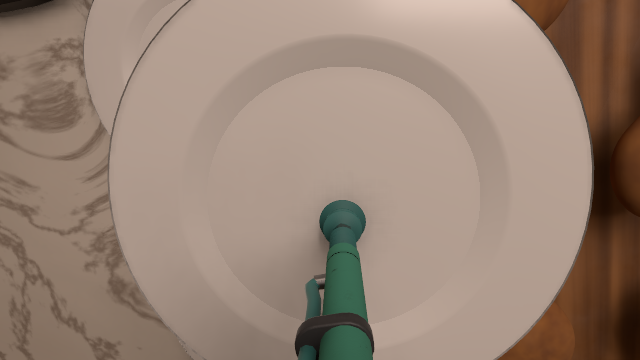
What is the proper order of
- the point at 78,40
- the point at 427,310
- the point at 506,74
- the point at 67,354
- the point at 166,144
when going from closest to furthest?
the point at 506,74
the point at 166,144
the point at 427,310
the point at 78,40
the point at 67,354

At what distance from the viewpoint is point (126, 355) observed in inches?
21.40

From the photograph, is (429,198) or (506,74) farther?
(429,198)

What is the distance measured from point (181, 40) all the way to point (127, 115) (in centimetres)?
6.1

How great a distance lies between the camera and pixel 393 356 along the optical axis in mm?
242

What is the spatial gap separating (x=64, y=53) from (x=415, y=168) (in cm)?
48.7

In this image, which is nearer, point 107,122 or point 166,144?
point 166,144

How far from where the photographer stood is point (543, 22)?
304 millimetres

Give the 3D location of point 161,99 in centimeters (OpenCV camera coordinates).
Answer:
(-10.1, -5.1, 20.5)

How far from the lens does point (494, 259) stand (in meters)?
0.220

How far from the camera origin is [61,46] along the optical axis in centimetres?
42.8

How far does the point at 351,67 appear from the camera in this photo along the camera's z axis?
20.2 centimetres

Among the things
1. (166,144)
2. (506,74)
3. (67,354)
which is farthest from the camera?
(67,354)

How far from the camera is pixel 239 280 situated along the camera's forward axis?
0.793ft

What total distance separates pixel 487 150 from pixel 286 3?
15.4 cm

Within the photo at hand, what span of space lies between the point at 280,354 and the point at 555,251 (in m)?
0.209

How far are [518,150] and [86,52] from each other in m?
0.498

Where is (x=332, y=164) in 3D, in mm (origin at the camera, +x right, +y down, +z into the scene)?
(8, -11, 218)

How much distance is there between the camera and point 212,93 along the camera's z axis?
204 millimetres

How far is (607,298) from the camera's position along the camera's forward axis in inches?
18.11

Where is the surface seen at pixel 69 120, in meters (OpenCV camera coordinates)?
(-0.352, -0.084, 0.452)

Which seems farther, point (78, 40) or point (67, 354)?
point (67, 354)

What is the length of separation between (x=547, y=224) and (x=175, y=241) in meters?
0.254
